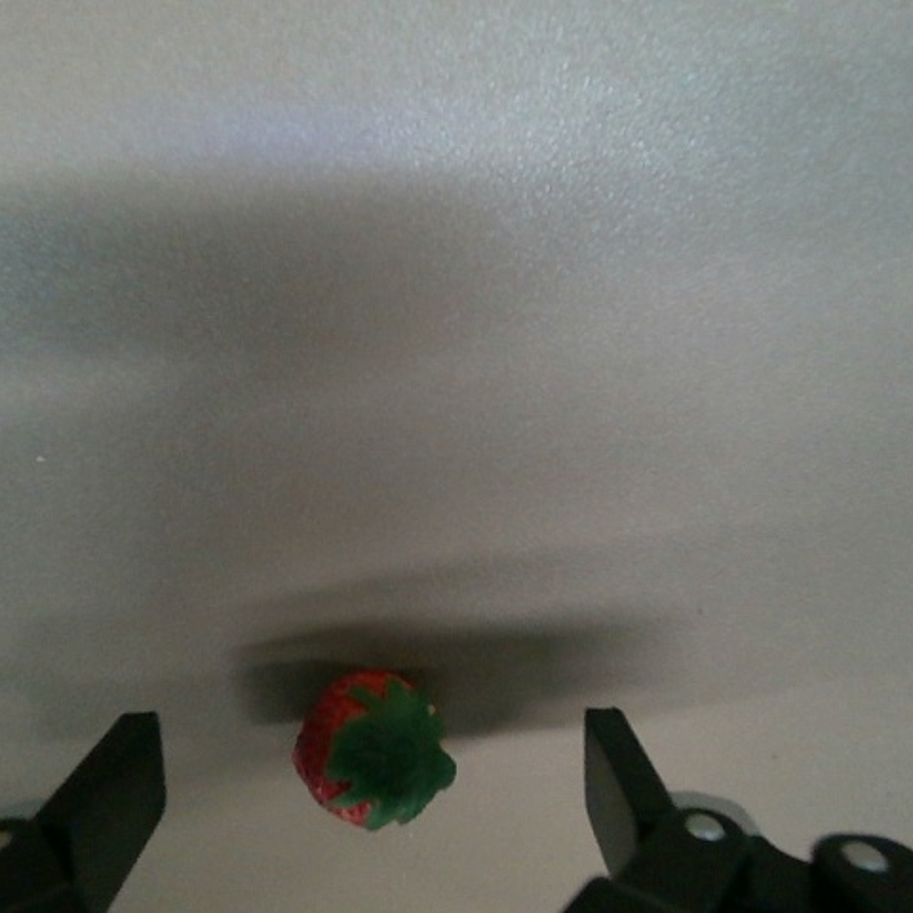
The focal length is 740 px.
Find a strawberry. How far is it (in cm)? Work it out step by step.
Position in the image: (369, 759)
Edges: (322, 695), (425, 806)
Size in pixels = sqrt((425 - 322)^2 + (806 - 695)^2) = 151 px
True size ≈ 3.1 cm
Distance = focal length * true size / size in pixels = 740 * 3.1 / 151 = 15.2 cm
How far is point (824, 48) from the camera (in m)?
0.124
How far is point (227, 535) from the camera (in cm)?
15.1
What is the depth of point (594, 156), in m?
0.129
